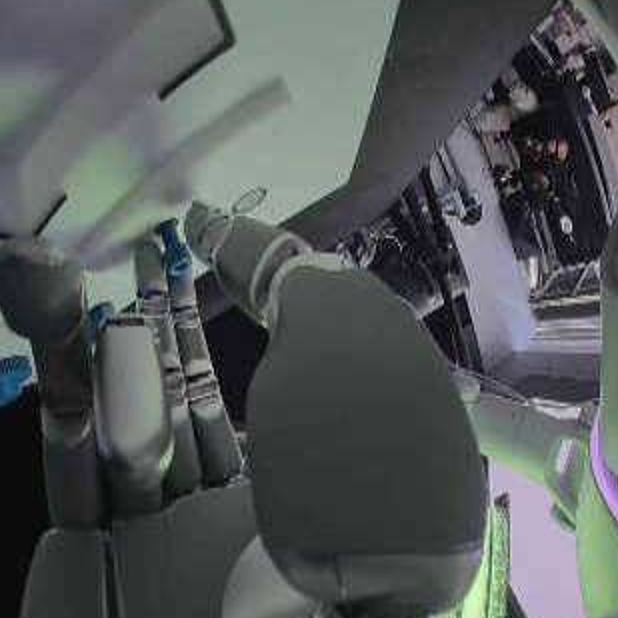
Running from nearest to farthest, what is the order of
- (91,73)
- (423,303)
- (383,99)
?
(91,73) < (383,99) < (423,303)

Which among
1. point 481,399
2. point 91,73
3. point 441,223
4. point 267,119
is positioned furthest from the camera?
point 441,223

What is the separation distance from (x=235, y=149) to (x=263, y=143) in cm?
1.5

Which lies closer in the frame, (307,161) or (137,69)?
(137,69)

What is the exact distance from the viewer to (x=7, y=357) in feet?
0.359

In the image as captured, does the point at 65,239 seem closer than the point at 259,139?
Yes

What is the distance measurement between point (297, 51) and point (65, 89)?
0.072 metres

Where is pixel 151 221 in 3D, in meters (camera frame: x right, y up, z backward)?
(-0.070, 0.034, -0.107)

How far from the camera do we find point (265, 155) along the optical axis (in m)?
0.123

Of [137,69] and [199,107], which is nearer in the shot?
[137,69]

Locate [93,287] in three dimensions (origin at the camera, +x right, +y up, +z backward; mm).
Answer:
(-121, 12, -120)

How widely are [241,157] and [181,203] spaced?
0.032m

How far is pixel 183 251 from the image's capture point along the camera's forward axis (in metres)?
0.117

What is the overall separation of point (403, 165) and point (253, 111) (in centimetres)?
26.9

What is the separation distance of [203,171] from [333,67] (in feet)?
0.206

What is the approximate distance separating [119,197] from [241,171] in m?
0.058

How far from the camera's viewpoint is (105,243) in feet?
0.321

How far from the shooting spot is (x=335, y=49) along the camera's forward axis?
0.084 metres

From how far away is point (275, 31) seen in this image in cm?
6.4

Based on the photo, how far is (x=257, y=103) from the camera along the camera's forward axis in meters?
0.088

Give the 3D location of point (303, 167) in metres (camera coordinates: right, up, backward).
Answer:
(-0.002, 0.071, -0.163)

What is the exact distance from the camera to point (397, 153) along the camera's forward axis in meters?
0.250

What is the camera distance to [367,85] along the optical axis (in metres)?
0.116
